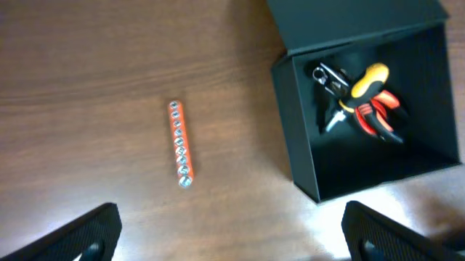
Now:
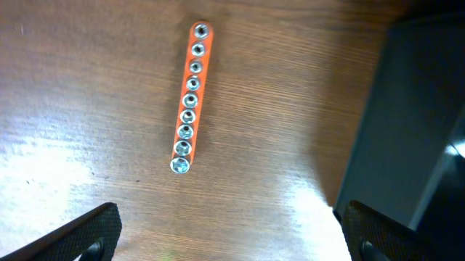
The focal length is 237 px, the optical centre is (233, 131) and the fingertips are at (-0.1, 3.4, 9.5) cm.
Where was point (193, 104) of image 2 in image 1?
[182, 143]
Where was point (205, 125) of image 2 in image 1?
[194, 153]
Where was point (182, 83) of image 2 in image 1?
[171, 134]
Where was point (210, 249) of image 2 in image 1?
[227, 240]
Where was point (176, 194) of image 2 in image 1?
[189, 205]
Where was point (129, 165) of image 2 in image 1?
[155, 196]
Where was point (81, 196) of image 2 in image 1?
[129, 229]
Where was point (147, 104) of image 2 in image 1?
[156, 153]
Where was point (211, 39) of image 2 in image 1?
[180, 107]
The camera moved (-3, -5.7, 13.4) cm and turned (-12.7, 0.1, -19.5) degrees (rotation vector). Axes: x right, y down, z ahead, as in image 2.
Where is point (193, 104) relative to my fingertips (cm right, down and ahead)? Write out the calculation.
Match in image 1: (182, 143)
Lens distortion: small
Without the rotation = (182, 143) rotated by (12.7, -0.1, 19.5) degrees = (188, 73)
Parallax in y = 73 - 104 = -31 px
Pixels from centre = 73 - 131 = -58 px
Depth = (focal length × move down - pixels from centre × move ahead) / parallax = (237 × (-5.7) - (-58) × 13.4) / (-31) = (-1350.9 - (-777.2)) / (-31) = -573.7 / (-31) = 18.5 cm
Right of the camera = (x - centre x) × depth / focal length = (193 - 233) × 18.5 / 237 = -3.1 cm
Down from the camera = (y - centre y) × depth / focal length = (104 - 131) × 18.5 / 237 = -2.1 cm
Offset = (right, down, depth) - fingertips = (-3.1, -2.1, 18.5) - (-0.1, 3.4, 9.5) = (-3.0, -5.5, 9.0) cm
Between the fingers? no
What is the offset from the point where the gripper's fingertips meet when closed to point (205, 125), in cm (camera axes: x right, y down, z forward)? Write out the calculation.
Match in image 1: (194, 153)
Lens distortion: small
Without the rotation = (194, 153) rotated by (12.7, -0.1, 19.5) degrees = (197, 87)
Parallax in y = 87 - 125 = -38 px
Pixels from centre = 87 - 131 = -44 px
Depth = (focal length × move down - pixels from centre × move ahead) / parallax = (237 × (-5.7) - (-44) × 13.4) / (-38) = (-1350.9 - (-589.6)) / (-38) = -761.3 / (-38) = 20.0 cm
Right of the camera = (x - centre x) × depth / focal length = (205 - 233) × 20.0 / 237 = -2.4 cm
Down from the camera = (y - centre y) × depth / focal length = (125 - 131) × 20.0 / 237 = -0.5 cm
Offset = (right, down, depth) - fingertips = (-2.4, -0.5, 20.0) - (-0.1, 3.4, 9.5) = (-2.3, -3.9, 10.5) cm
Between the fingers? no
